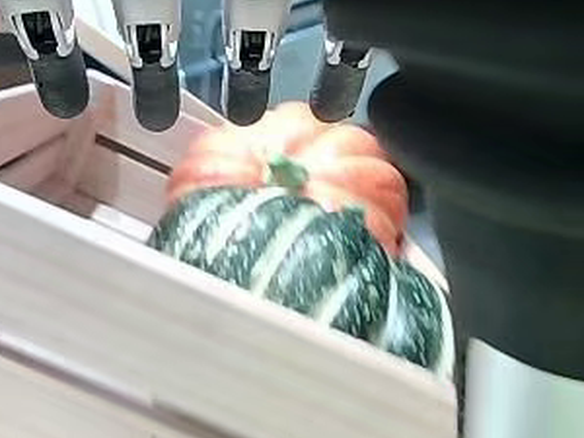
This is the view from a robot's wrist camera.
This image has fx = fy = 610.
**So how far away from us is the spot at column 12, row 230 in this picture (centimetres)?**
The spot at column 12, row 230 sits about 27.1 centimetres away.

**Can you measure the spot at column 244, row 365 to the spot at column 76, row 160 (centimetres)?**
Looks like 43.7 centimetres.

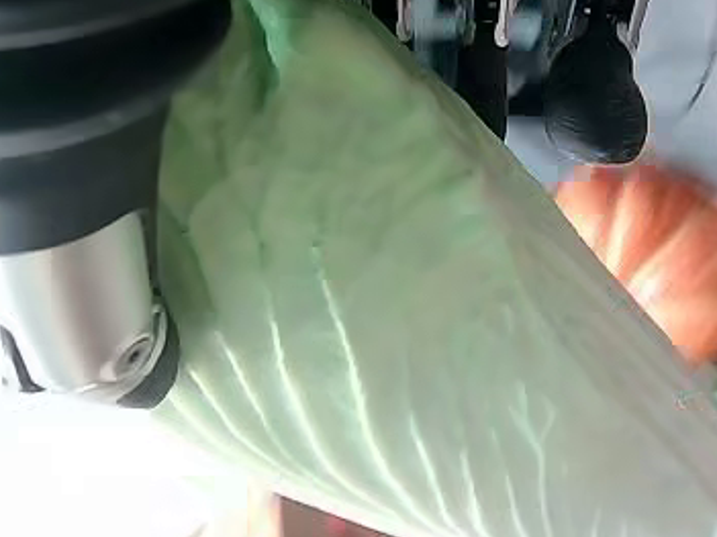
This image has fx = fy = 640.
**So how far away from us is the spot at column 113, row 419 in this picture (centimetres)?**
The spot at column 113, row 419 sits about 9.2 centimetres away.

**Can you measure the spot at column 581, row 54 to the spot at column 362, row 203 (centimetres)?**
Looks like 5.6 centimetres.

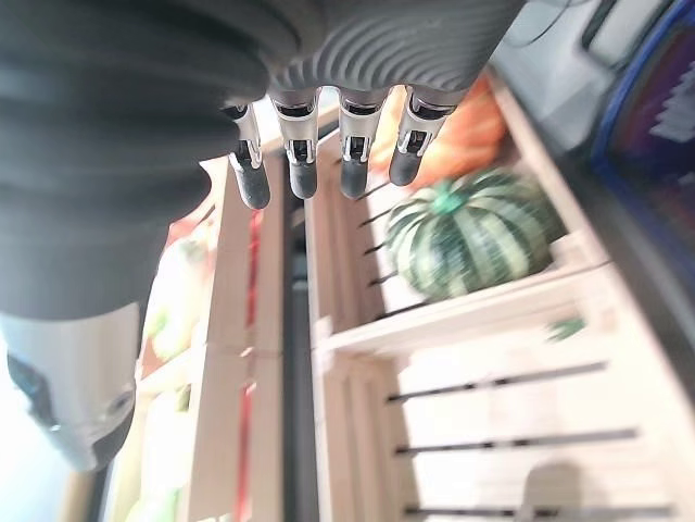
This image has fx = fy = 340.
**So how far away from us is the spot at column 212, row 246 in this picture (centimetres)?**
The spot at column 212, row 246 sits about 54.4 centimetres away.

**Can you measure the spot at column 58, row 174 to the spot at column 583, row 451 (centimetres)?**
Looks like 54.3 centimetres.

